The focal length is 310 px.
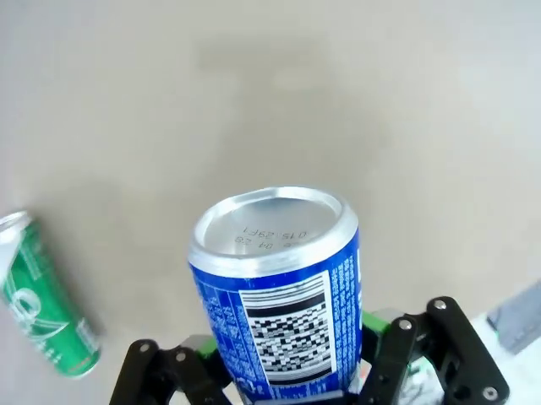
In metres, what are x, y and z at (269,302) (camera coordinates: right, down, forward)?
(0.001, 0.024, 0.077)

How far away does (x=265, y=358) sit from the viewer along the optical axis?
84 millimetres

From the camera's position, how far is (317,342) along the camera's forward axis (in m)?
0.084

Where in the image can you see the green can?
(42, 308)

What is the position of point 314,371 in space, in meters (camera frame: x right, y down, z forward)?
(0.015, 0.051, 0.086)

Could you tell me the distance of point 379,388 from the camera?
0.079 m

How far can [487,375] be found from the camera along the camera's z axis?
0.234 feet

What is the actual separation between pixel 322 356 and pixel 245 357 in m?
0.024

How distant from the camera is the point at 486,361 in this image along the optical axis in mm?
75

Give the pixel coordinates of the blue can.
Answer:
[278, 287]

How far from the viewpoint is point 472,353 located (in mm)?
80

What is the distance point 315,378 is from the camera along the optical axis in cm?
8.7

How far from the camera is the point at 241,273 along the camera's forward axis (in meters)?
0.076
